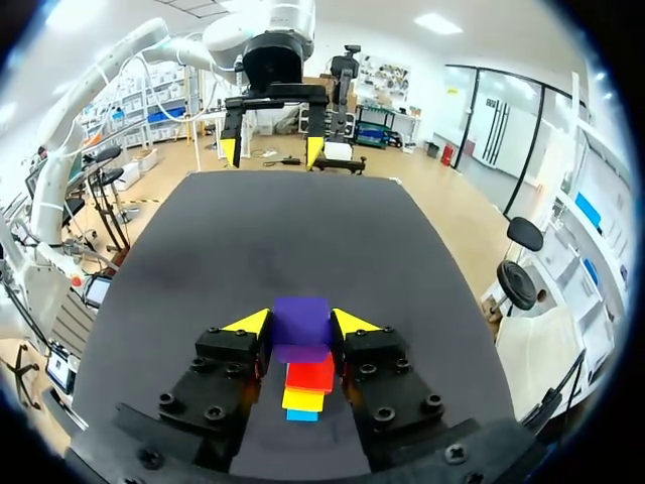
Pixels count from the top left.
**Distance, the purple cube @ (300, 321) to pixel (482, 232), in cm?**
268.5

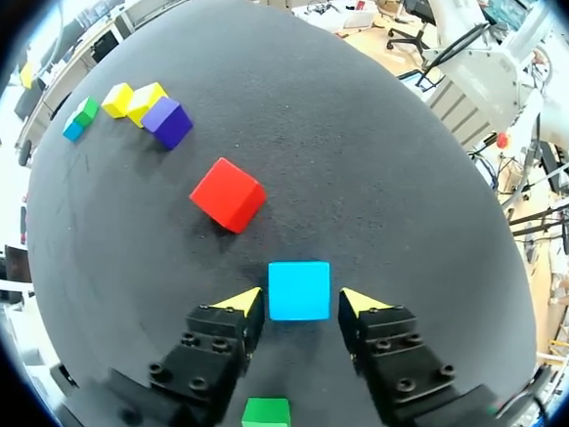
**Distance, the red cube @ (228, 194) to pixel (156, 159), in cm?**
10.1

